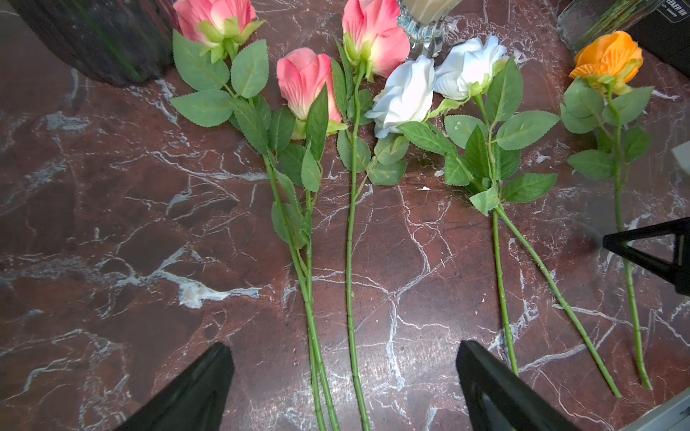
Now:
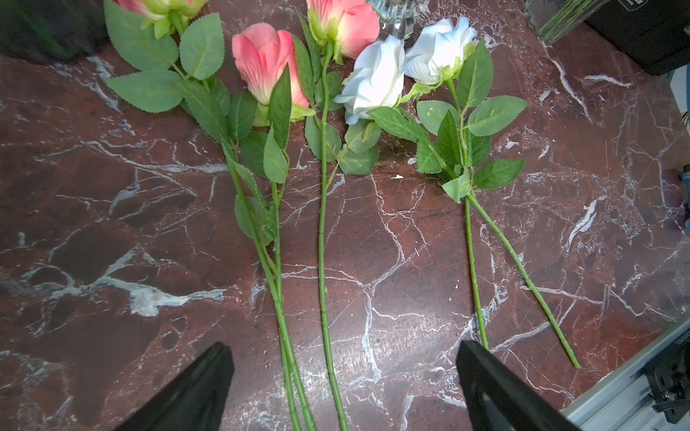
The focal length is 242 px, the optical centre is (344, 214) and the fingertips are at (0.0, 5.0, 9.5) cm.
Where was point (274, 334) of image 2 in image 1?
[303, 334]
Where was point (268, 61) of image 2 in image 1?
[307, 81]
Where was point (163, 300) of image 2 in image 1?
[206, 294]
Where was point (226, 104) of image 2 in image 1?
[268, 119]
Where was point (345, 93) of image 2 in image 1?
[376, 109]
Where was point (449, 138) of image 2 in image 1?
[477, 152]
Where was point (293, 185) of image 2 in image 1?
[325, 194]
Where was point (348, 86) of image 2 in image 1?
[379, 102]
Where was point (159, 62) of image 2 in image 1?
[213, 83]
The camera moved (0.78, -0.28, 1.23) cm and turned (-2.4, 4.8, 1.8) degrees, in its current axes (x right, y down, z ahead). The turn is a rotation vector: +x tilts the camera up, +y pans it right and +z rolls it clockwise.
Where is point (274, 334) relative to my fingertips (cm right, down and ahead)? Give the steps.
Match in image 1: (303, 334)
Lens distortion: small
Corrected for the turn = (303, 334) rotated by (2.4, -4.8, -1.8) degrees = (286, 325)
Disparity in x = 286 − 274 = 12 px
Pixels from centre = 286 − 344 = -58 px
Depth = (focal length × move right − pixels from centre × move ahead) ÷ disparity = (242 × 0.78 − (-58) × 1.23) ÷ 12 = (188.76 − (-71.34)) ÷ 12 = 260.1 ÷ 12 = 21.7 cm
Right of the camera ≈ -6.3 cm
Down from the camera ≈ 10.1 cm
Offset = (right, down, depth) − fingertips = (-6.3, 10.1, 21.7) − (0.0, 5.0, 9.5) = (-6.3, 5.1, 12.2) cm
Between the fingers? no
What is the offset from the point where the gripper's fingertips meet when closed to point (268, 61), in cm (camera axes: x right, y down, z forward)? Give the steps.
Match in image 1: (307, 81)
Lens distortion: small, but non-square pixels can throw off triangulation
Depth ≈ 20.1 cm
Right of the camera ≈ -6.4 cm
Down from the camera ≈ -11.9 cm
Offset = (right, down, depth) − fingertips = (-6.4, -11.9, 20.1) − (0.0, 5.0, 9.5) = (-6.4, -16.9, 10.6) cm
Between the fingers? no
